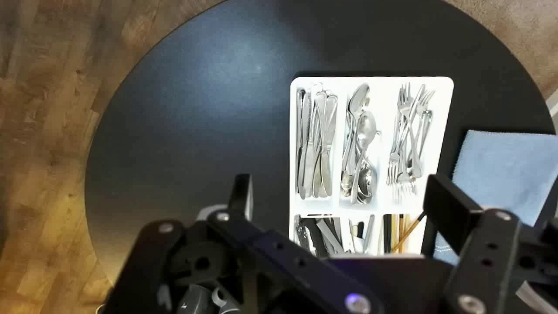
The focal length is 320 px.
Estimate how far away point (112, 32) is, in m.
1.269
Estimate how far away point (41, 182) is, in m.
1.508
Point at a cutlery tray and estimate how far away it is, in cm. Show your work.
Location: (384, 103)
Endpoints: (289, 164), (437, 166)
Apparent span = sqrt((437 - 289)**2 + (166 - 164)**2) = 148 px
Actual span ~ 29.2 cm
Distance = focal length * actual span / apparent span = 320 * 29.2 / 148 = 63.1 cm
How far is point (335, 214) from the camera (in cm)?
67.6
